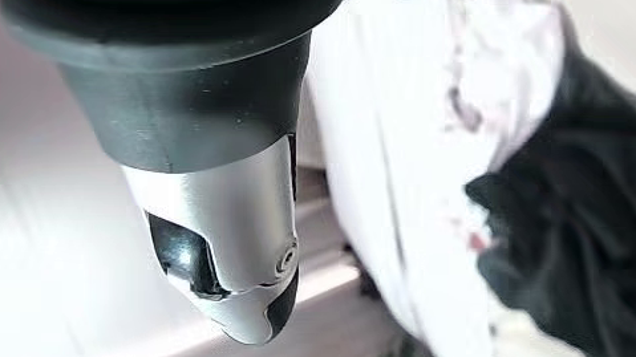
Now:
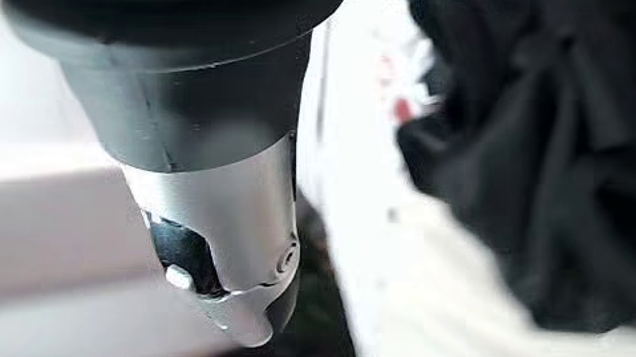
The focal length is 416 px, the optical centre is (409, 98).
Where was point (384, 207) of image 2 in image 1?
[484, 322]
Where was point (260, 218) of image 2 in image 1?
on the gripper
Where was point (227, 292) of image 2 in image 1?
on the gripper
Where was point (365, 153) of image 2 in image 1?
[450, 277]
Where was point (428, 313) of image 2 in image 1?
out of view
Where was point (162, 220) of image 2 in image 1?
on the gripper
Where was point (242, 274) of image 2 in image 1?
on the gripper
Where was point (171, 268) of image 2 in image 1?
on the gripper
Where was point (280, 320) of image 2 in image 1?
on the gripper
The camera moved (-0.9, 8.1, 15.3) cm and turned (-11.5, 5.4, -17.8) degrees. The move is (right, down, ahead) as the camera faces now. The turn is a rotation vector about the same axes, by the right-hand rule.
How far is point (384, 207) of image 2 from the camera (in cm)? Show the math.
Same point in image 1: (484, 322)
Lens distortion: small
With the camera's turn undone = (484, 322) rotated by (11.5, -5.4, 17.8) degrees = (387, 229)
Shift in y = 229 - 207 = 22 px
Pixels from centre = 229 - 98 = 131 px
Depth = (focal length × move down - pixels from centre × move ahead) / shift = (416 × 8.1 - 131 × 15.3) / 22 = (3369.6 - 2004.3) / 22 = 1365.3 / 22 = 62.1 cm
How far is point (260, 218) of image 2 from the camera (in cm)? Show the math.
Same point in image 1: it moves with the camera, so can't triangulate
Depth by eye ≈ 7.8 cm
